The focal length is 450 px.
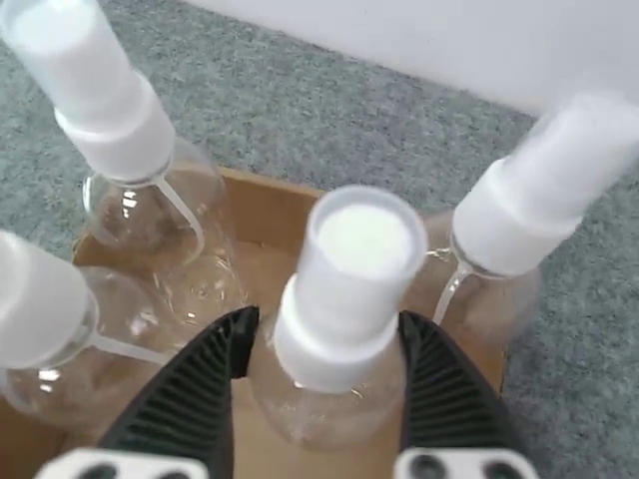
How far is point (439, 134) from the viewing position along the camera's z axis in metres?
0.276

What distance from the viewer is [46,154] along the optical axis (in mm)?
248

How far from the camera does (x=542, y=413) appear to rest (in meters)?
0.202

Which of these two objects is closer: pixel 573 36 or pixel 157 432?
pixel 157 432

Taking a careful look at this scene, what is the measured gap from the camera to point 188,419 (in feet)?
0.280

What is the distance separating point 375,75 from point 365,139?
0.174 ft

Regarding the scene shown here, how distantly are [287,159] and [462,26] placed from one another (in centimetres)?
12.8

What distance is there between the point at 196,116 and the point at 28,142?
0.092 metres

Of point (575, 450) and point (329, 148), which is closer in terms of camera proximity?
point (575, 450)

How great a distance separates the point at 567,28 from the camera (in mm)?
245

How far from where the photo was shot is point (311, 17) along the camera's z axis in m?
0.293

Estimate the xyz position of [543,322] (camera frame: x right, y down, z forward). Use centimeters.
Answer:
(10.5, 4.0, 22.1)

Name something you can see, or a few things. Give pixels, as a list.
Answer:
- capped bottle (344, 289)

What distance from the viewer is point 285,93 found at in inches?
11.37

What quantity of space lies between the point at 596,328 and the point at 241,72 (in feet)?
0.826

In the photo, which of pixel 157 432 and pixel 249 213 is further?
pixel 249 213

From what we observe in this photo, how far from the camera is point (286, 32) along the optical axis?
306 millimetres

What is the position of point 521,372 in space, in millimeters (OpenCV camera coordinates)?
(90, 61, 210)
